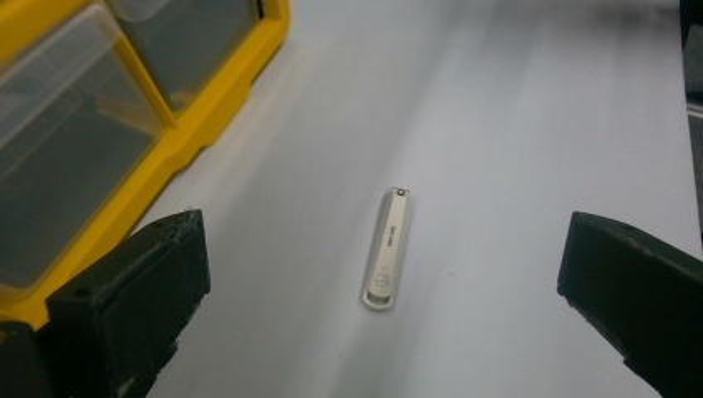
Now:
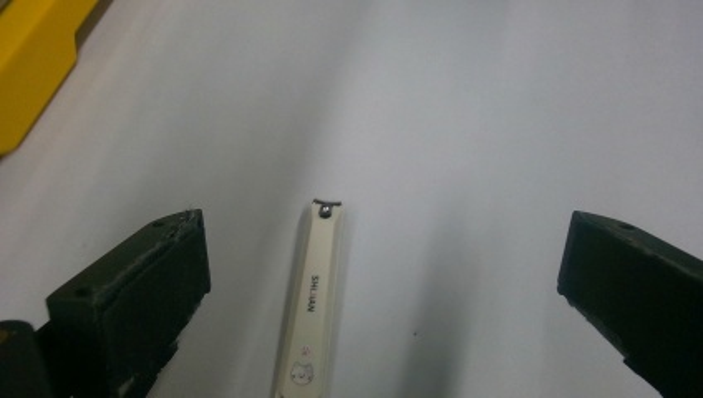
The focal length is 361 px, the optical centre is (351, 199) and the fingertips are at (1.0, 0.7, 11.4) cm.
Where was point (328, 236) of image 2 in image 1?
[402, 205]
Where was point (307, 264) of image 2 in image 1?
[388, 220]
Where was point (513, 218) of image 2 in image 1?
[523, 216]
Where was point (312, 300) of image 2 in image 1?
[391, 240]
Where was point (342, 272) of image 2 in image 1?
[407, 232]
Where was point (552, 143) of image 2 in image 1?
[555, 170]
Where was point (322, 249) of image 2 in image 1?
[398, 212]
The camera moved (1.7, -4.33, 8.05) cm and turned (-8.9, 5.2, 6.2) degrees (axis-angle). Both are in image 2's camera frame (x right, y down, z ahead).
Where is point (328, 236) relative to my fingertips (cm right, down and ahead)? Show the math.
Match in image 1: (402, 205)
Lens distortion: small
With the camera's turn undone = (402, 205) rotated by (8.9, -5.2, -6.2) degrees = (367, 145)
Shift in y = 145 - 236 = -91 px
Pixels from centre = 145 - 199 = -54 px
Depth = (focal length · move down - pixels from centre · move ahead) / shift = (361 · (-4.33) - (-54) · 8.05) / (-91) = (-1563.13 - (-434.7)) / (-91) = -1128.43 / (-91) = 12.4 cm
Right of the camera = (x - centre x) · depth / focal length = (328 - 351) · 12.4 / 361 = -0.8 cm
Down from the camera = (y - centre y) · depth / focal length = (236 - 199) · 12.4 / 361 = 1.3 cm
From the fingertips = (right, down, depth) - fingertips = (-0.8, 1.3, 12.4) - (1.0, 0.7, 11.4) = (-1.8, 0.6, 1.0) cm
Between the fingers? maybe
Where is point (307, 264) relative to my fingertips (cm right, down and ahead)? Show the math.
Match in image 1: (388, 220)
Lens distortion: small
With the camera's turn undone = (388, 220) rotated by (8.9, -5.2, -6.2) degrees = (354, 162)
Shift in y = 162 - 264 = -102 px
Pixels from centre = 162 - 199 = -37 px
Depth = (focal length · move down - pixels from centre · move ahead) / shift = (361 · (-4.33) - (-37) · 8.05) / (-102) = (-1563.13 - (-297.85)) / (-102) = -1265.28 / (-102) = 12.4 cm
Right of the camera = (x - centre x) · depth / focal length = (307 - 351) · 12.4 / 361 = -1.5 cm
Down from the camera = (y - centre y) · depth / focal length = (264 - 199) · 12.4 / 361 = 2.2 cm
From the fingertips = (right, down, depth) - fingertips = (-1.5, 2.2, 12.4) - (1.0, 0.7, 11.4) = (-2.5, 1.5, 1.0) cm
Between the fingers? maybe
